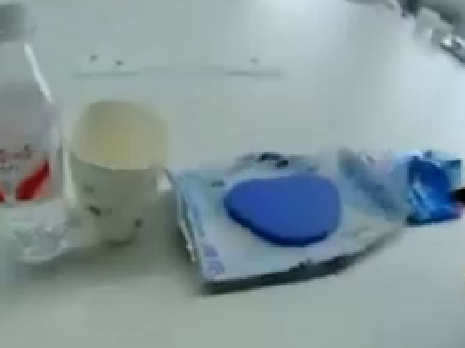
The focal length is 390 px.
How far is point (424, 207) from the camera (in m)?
0.353
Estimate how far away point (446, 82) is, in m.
0.698
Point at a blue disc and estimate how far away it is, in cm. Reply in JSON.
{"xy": [295, 209], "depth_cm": 31.3}
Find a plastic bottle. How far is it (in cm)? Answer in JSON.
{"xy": [9, 109], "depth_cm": 16.8}
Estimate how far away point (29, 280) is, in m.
0.249
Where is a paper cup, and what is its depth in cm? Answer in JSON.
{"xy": [118, 151], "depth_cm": 24.6}
